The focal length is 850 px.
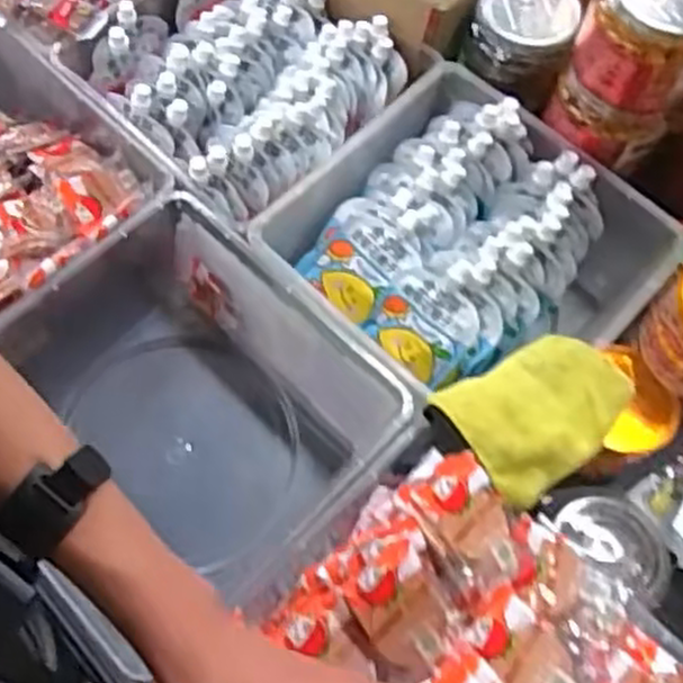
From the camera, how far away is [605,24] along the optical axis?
728 millimetres

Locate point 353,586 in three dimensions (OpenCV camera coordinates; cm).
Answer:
(0.7, 15.9, 58.0)

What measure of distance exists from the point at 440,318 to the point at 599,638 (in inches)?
11.87

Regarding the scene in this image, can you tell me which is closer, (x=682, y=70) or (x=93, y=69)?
(x=682, y=70)

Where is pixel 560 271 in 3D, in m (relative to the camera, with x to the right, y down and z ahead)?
(0.201, -0.066, 0.802)

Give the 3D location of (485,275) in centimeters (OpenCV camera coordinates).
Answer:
(13.0, -6.2, 78.2)

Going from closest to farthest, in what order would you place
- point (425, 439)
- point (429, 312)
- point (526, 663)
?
point (526, 663), point (425, 439), point (429, 312)

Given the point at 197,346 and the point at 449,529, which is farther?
the point at 197,346

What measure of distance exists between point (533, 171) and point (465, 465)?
0.324m

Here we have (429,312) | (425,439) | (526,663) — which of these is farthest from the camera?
(429,312)

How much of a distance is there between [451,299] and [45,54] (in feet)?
1.540

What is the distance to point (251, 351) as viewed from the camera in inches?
33.21

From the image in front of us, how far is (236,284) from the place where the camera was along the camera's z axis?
82.0cm

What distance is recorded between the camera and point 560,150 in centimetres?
81.2

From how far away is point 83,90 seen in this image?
2.553 feet

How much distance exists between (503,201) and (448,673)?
17.51 inches

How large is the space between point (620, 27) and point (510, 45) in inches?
4.75

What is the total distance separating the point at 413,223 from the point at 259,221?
6.20 inches

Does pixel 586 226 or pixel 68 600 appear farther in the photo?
pixel 586 226

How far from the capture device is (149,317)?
2.717 feet

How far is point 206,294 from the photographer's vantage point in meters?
0.809

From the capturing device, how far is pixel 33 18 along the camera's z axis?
808mm

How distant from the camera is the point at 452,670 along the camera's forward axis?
584 millimetres
